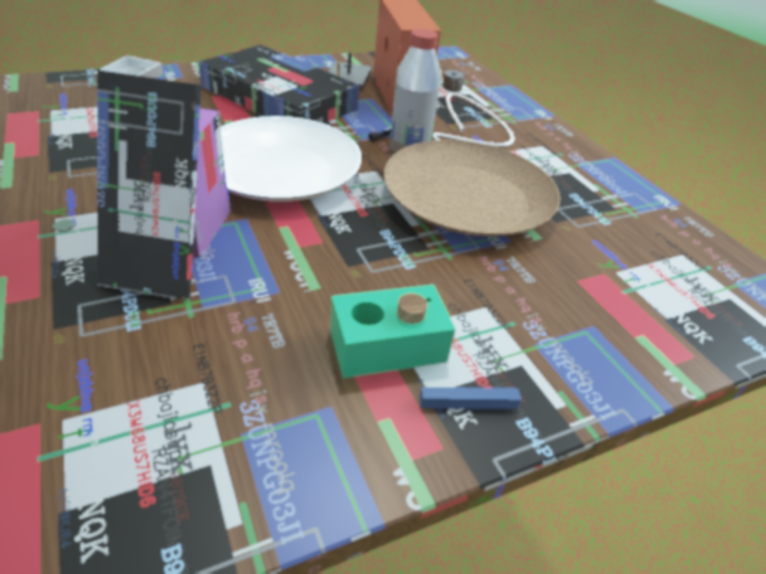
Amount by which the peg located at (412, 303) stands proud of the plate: 1.1 cm
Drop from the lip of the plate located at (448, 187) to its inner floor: 2.0 cm
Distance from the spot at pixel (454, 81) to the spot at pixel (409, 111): 23.9 cm
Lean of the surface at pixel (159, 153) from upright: 25 deg
